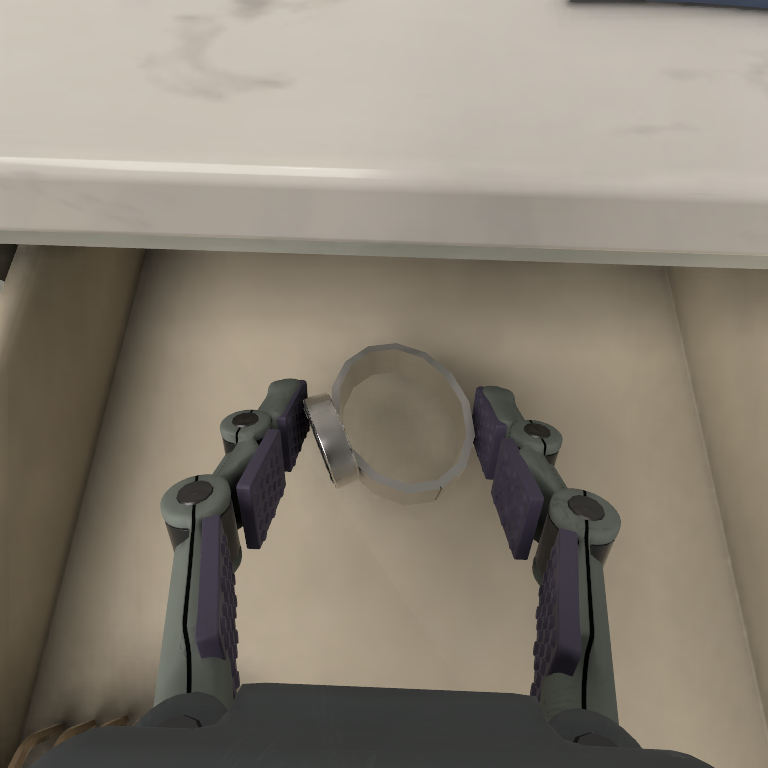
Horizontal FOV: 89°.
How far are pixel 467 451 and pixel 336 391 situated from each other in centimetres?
5.3

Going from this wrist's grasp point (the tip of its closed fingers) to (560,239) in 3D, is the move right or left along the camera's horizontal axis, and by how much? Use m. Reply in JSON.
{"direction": "right", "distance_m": 0.038}

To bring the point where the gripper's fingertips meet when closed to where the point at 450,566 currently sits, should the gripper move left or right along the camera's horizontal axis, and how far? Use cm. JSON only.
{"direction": "right", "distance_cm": 2.8}

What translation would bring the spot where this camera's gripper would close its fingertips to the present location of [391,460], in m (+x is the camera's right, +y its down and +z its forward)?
(0.002, 0.021, 0.052)

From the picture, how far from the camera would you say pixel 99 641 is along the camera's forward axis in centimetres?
16.7

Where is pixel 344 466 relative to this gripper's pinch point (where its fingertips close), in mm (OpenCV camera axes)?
(-15, 10, -14)

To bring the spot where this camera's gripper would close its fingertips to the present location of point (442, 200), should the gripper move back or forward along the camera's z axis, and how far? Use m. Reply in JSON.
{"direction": "back", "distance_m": 0.061}

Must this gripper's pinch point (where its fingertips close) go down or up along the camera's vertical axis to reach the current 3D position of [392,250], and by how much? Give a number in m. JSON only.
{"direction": "up", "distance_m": 0.062}

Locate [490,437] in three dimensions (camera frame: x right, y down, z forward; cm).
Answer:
(3.5, 1.7, 12.7)

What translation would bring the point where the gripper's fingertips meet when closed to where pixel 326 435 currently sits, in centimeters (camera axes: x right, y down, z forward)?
(-2.0, 0.0, -1.6)

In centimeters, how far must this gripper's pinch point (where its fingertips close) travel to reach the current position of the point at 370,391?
6.5

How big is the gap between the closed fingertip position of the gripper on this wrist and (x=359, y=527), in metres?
0.068

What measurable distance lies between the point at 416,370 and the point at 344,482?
0.059 meters

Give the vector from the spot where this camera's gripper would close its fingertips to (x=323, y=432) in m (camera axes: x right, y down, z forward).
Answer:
(-0.021, -0.001, -0.016)

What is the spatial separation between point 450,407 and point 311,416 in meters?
0.060

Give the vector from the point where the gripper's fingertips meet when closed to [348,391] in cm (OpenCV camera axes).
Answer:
(-1.7, -1.3, 2.4)

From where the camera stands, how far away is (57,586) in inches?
6.77

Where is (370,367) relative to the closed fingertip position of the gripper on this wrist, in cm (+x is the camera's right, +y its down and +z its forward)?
(-0.8, -2.3, 2.8)

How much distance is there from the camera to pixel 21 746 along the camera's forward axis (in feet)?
0.460

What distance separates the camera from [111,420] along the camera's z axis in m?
0.196
